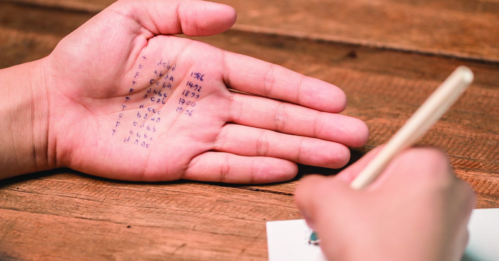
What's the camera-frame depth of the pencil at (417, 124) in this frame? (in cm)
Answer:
23.3 cm or so.
